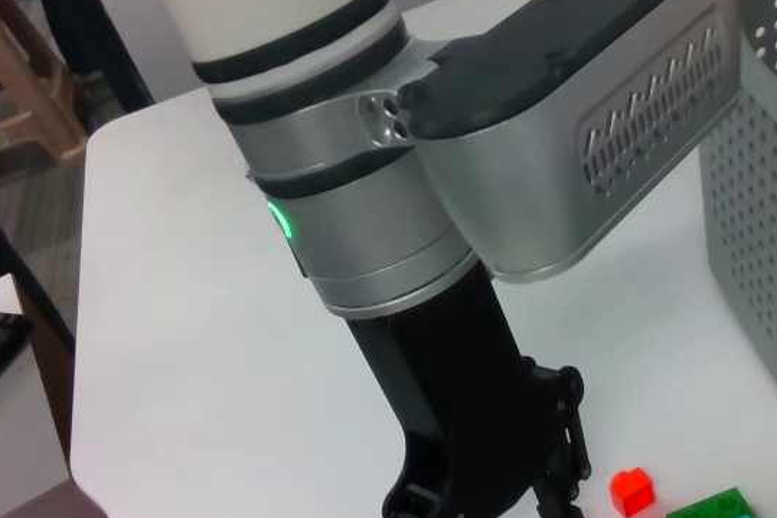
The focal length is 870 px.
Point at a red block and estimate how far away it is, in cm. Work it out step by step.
Position in the image: (630, 486)
Edge pixels: (613, 502), (651, 479)
Span in the image = √((651 − 613)² + (502 − 479)²) = 44 px
True span ≈ 1.9 cm
Distance from the camera = focal length × true span / span in the image = 870 × 1.9 / 44 = 37.6 cm
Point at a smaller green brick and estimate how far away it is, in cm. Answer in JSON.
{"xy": [727, 507], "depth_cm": 35.4}
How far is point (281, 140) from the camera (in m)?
0.219
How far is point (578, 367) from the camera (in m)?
0.437
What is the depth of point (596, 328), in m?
0.453
